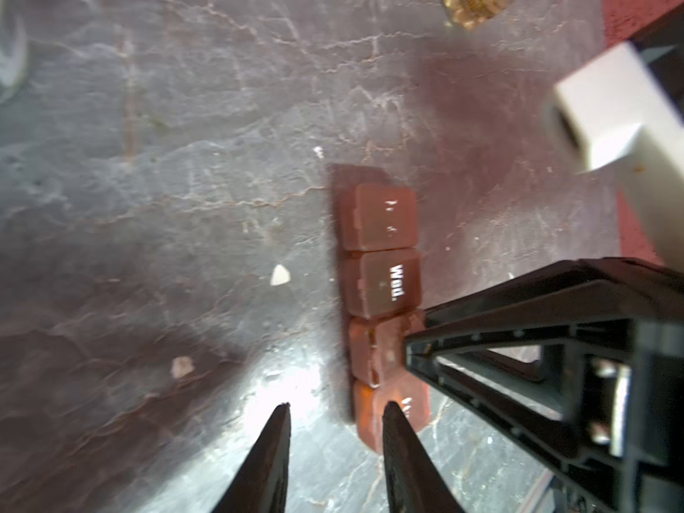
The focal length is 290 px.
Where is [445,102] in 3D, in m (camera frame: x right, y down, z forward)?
(0.073, -0.102, 0.205)

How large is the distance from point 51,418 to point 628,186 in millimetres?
207

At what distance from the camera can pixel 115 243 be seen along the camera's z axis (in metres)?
0.093

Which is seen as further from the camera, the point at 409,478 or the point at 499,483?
the point at 499,483

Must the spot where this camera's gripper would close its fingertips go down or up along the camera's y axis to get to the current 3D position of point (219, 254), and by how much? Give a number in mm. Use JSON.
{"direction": "up", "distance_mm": 51}

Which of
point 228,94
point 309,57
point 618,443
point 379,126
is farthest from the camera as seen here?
point 379,126

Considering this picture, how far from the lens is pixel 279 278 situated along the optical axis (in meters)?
0.127

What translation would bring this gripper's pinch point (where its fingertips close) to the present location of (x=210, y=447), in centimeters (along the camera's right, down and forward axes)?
(-4.8, 1.8, 1.5)

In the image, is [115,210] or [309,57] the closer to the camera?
[115,210]

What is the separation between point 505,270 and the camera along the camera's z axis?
251 millimetres

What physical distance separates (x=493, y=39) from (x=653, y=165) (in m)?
0.215

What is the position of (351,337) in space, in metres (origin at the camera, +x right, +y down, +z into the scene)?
(0.004, 0.036, 0.139)

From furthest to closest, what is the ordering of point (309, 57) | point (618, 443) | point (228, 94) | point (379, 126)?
point (379, 126) → point (309, 57) → point (228, 94) → point (618, 443)

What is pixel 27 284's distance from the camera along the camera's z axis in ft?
0.267

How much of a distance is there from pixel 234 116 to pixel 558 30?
42.0 cm

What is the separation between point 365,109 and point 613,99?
10.4cm

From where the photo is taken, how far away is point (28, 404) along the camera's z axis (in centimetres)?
8.1

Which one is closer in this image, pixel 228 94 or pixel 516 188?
pixel 228 94

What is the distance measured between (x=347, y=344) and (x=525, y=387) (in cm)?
8.8

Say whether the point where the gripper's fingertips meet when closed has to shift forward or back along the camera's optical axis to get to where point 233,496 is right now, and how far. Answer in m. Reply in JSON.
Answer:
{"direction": "back", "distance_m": 0.034}

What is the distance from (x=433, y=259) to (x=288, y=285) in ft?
0.347

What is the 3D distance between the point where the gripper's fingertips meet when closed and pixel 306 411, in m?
0.045

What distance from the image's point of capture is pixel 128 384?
0.095 m

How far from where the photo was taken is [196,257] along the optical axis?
0.108 metres

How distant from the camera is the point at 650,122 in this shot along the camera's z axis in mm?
88

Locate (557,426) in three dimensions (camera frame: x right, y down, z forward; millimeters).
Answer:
(81, 60, 111)

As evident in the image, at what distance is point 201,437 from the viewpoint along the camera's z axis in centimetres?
10.8
